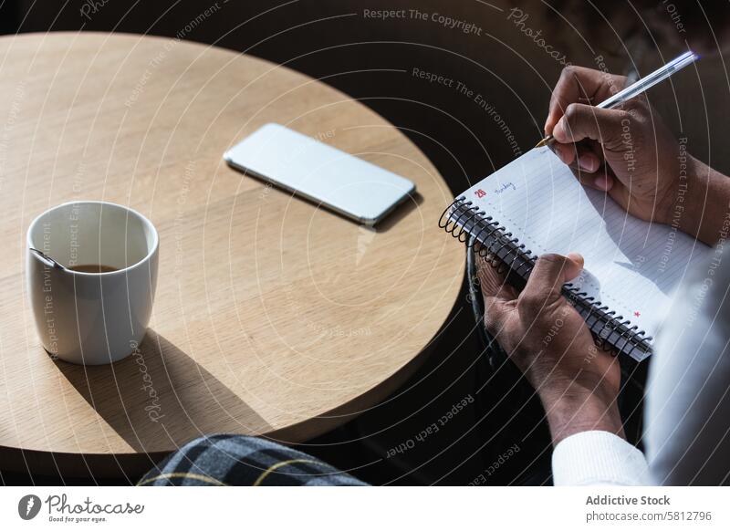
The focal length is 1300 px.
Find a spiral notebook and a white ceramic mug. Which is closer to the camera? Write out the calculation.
Spiral notebook: at (584, 229), depth ≈ 88.5 cm
White ceramic mug: at (91, 296), depth ≈ 80.2 cm
Depths: 80.2 < 88.5
Answer: white ceramic mug
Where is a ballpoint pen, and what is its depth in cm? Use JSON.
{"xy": [641, 86], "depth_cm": 93.0}
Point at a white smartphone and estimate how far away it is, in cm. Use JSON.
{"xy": [320, 172], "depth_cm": 101.1}
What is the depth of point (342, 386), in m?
0.840
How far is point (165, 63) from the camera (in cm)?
114.1
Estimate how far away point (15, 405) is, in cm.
81.1
